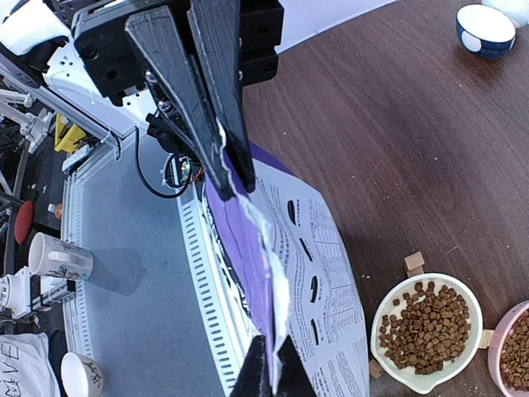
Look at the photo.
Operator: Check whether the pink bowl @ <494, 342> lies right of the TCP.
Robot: Yes
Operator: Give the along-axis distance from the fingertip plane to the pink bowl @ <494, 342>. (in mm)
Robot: 73
